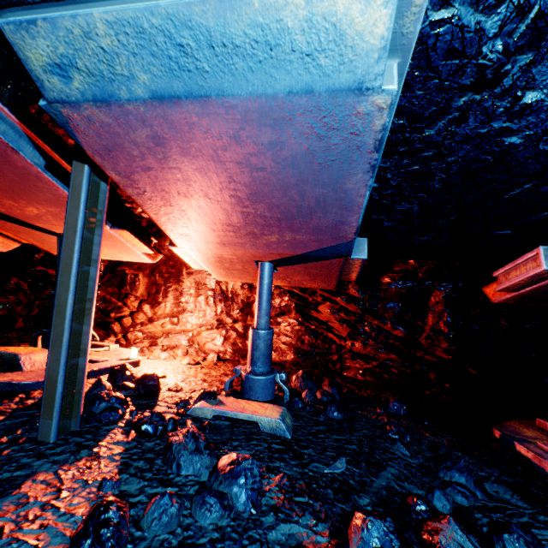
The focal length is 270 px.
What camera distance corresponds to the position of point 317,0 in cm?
92

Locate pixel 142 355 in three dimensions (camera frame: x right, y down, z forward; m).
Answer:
(-2.15, 1.34, 4.48)

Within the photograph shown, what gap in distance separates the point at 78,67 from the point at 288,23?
36.9 inches

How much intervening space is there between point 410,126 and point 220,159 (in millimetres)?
1065

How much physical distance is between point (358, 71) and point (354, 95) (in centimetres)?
8

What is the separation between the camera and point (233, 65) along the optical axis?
1.10 meters

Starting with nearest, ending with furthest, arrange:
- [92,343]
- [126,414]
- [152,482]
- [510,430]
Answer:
[152,482] < [126,414] < [510,430] < [92,343]

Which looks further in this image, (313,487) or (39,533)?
(313,487)

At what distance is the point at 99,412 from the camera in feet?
6.58

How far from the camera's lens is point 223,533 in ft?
3.99

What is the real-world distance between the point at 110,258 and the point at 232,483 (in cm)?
366

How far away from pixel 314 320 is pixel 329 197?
371 cm

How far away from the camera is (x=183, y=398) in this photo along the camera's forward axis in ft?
7.98

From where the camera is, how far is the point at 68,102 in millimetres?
1325

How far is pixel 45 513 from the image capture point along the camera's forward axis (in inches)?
46.8

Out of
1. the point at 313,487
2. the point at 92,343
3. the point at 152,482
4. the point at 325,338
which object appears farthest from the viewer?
the point at 325,338

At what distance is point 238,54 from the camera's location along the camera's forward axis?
1.07 meters

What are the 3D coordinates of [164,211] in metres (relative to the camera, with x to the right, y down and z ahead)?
(-0.85, -0.49, 2.14)

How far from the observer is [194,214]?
2.13 meters

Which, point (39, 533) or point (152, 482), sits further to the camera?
point (152, 482)

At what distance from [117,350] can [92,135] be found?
3.56 metres

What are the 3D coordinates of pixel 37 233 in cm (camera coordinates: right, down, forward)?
(-296, -51, 343)

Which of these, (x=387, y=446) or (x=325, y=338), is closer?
(x=387, y=446)
